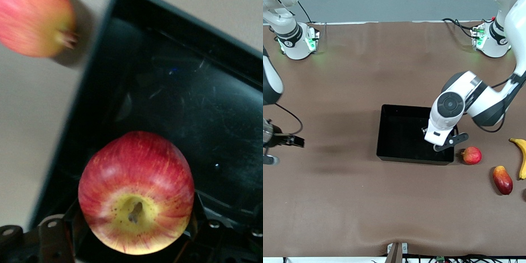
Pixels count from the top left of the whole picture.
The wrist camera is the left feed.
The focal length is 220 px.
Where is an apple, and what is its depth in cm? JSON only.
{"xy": [136, 190], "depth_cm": 11.9}
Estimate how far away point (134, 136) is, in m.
0.141
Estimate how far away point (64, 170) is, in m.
0.220
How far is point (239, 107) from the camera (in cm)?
24.6
